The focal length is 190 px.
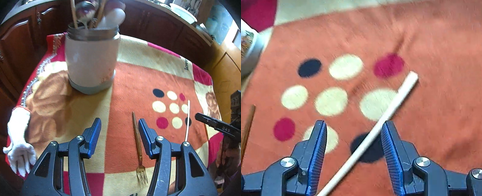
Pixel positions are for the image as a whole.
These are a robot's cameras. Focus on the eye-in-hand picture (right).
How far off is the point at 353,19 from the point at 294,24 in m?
0.11

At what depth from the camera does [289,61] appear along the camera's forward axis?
0.810ft

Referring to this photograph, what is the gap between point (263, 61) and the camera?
0.27 m

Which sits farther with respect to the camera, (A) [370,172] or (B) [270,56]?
(B) [270,56]

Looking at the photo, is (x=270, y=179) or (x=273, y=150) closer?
(x=270, y=179)

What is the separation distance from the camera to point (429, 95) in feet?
0.53

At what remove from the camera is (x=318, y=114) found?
195 millimetres

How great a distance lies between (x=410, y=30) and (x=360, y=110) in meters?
0.10

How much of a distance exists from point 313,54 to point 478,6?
21.3cm

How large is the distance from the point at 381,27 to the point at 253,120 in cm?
20.6

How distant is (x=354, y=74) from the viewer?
0.654 ft

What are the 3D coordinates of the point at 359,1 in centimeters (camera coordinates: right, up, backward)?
(-0.1, 12.8, -22.9)

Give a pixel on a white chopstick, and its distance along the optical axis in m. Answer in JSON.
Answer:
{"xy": [364, 143], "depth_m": 0.165}

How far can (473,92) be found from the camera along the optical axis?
14.7 cm

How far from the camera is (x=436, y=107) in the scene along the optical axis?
156 millimetres

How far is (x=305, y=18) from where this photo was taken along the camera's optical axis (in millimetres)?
268

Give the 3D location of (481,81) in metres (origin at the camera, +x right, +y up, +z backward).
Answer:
(0.110, 0.012, -0.147)
